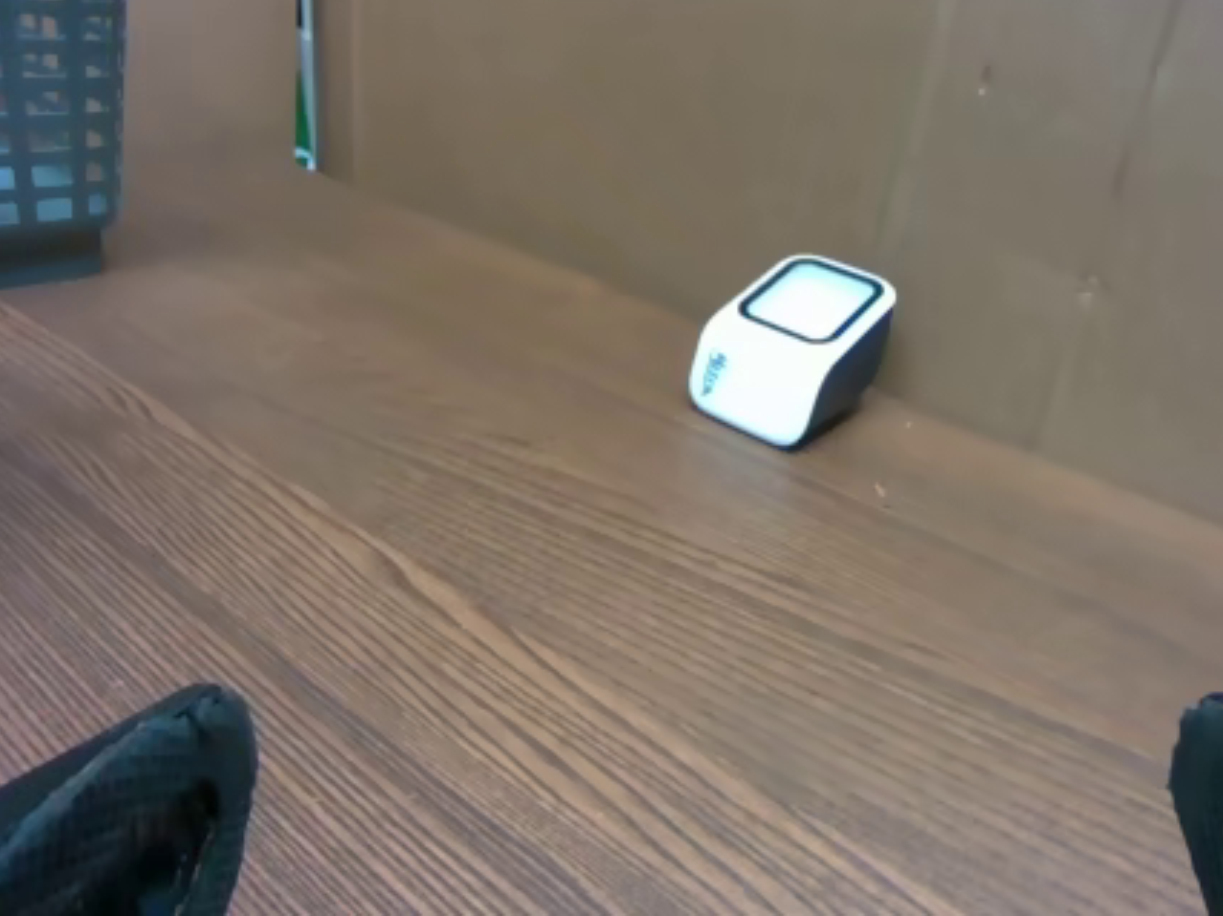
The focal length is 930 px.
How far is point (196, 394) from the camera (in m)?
0.519
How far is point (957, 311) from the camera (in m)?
0.645
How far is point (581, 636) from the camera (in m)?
0.389
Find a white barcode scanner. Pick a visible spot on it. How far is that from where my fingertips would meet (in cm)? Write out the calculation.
Where the fingertips would meet: pixel (733, 737), depth ≈ 9.5 cm
White barcode scanner: pixel (790, 343), depth ≈ 56.8 cm
Forward = object depth − fingertip depth = 56.8 − 9.5 = 47.3 cm
Right of the fingertips ≈ 3.4 cm
Down from the fingertips ≈ -6.7 cm
Straight-line distance = √(forward² + right² + down²) = √(47.3² + 3.4² + (-6.7)²) = 47.9 cm
